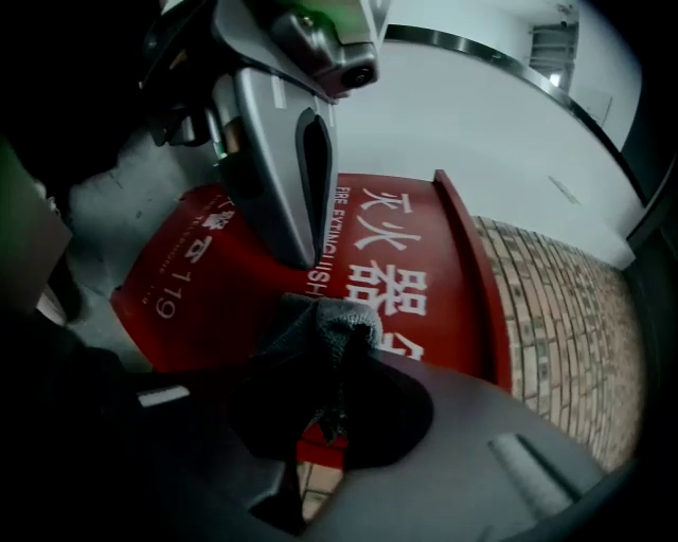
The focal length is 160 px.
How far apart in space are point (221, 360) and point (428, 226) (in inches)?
9.56

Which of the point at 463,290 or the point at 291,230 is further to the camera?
the point at 463,290

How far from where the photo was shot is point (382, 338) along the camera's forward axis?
10.8 centimetres

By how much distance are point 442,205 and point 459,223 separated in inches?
1.70

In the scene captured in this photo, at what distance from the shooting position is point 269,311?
13.0 centimetres

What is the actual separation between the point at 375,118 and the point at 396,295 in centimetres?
58.9

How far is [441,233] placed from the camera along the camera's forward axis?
15.5 cm

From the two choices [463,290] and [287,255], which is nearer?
[287,255]

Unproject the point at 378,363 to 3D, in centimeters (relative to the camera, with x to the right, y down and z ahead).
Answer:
(2.1, 5.1, 7.4)

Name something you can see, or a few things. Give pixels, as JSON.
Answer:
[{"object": "dark grey cloth", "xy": [317, 324]}]

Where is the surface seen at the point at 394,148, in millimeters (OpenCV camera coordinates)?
(160, -326, 374)

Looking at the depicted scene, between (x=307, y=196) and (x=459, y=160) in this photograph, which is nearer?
(x=307, y=196)

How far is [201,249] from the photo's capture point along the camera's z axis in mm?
182

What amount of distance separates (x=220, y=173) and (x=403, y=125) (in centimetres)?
56.8

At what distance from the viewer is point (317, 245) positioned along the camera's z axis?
0.324 feet

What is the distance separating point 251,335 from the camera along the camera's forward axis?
0.118 m

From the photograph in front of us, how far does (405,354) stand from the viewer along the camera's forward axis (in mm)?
100

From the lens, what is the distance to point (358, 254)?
150 mm
